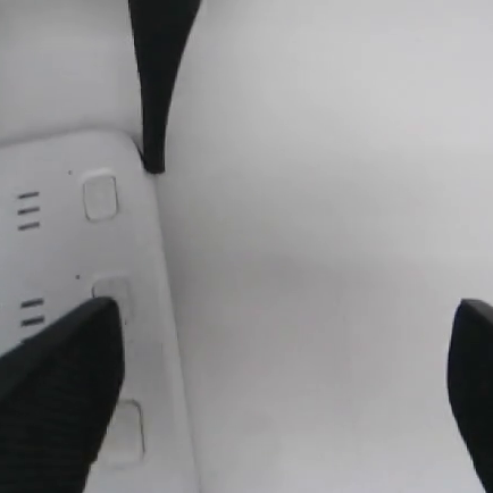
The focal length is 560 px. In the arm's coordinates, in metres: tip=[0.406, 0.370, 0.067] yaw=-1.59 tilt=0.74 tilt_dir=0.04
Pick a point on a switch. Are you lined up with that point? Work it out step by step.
Switch: at (99, 189)
Going straight down, the gripper lands at: (288, 391)
Offset right in the image ≈ -0.070 m
Offset up in the image ≈ 0.069 m
Image right, in the arm's axes = (cos(yaw), sin(yaw)) = (cos(-1.59), sin(-1.59)) = (-0.019, -1.000)
Image up, in the arm's axes = (-sin(yaw), cos(yaw)) = (1.000, -0.019)
Move = offset right × image right + offset up × image up = -0.070 × (-0.019, -1.000) + 0.069 × (1.000, -0.019) = (0.070, 0.069) m
Target = tip + move = (0.406, 0.370) + (0.070, 0.069) = (0.476, 0.439) m
Distance to move = √(0.070² + 0.069²) = 0.098 m
Lined up (within 0.02 m)? 0.098 ≥ 0.02, so no
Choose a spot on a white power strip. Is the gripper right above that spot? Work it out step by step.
White power strip: at (56, 228)
Going straight down, the gripper lands at: (288, 391)
Offset right in the image ≈ -0.084 m
Offset up in the image ≈ 0.052 m
Image right, in the arm's axes = (cos(yaw), sin(yaw)) = (cos(-1.59), sin(-1.59)) = (-0.019, -1.000)
Image up, in the arm's axes = (-sin(yaw), cos(yaw)) = (1.000, -0.019)
Move = offset right × image right + offset up × image up = -0.084 × (-0.019, -1.000) + 0.052 × (1.000, -0.019) = (0.054, 0.083) m
Target = tip + move = (0.406, 0.370) + (0.054, 0.083) = (0.460, 0.453) m
Distance to move = √(0.054² + 0.083²) = 0.099 m
Lined up (within 0.02 m)? 0.099 ≥ 0.02, so no
